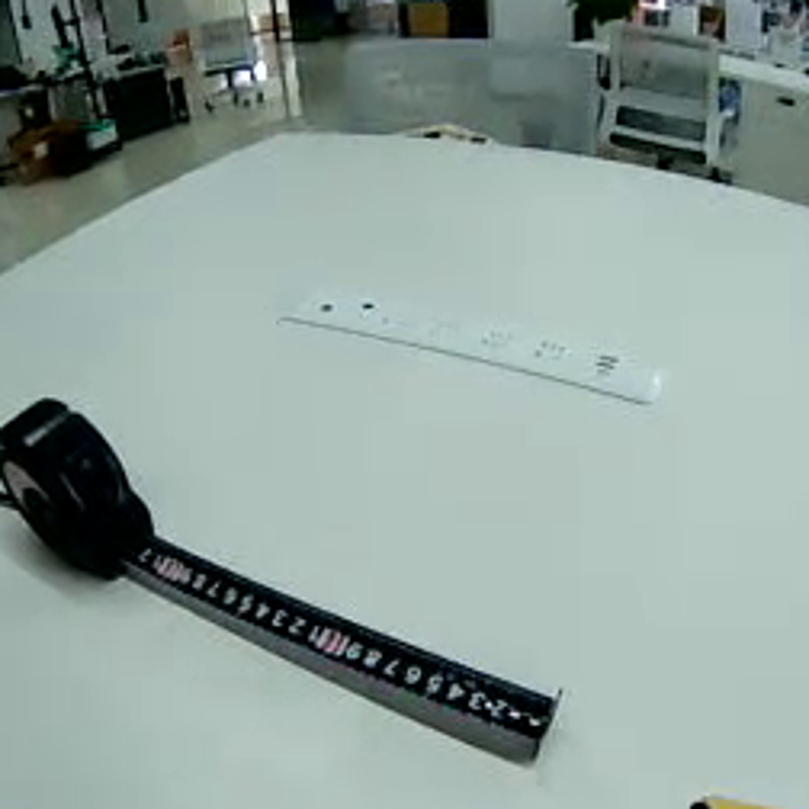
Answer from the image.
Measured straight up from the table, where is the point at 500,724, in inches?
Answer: 0.6
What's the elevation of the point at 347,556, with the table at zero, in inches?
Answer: 0.0
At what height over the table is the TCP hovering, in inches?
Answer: 5.2
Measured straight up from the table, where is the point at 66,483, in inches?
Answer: 2.4
